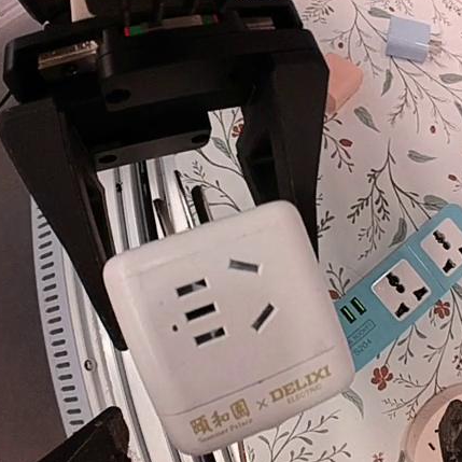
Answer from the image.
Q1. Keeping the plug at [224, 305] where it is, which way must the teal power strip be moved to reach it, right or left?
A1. left

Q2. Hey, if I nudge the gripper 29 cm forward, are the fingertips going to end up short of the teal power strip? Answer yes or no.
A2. No.

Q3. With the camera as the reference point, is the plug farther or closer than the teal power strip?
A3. closer

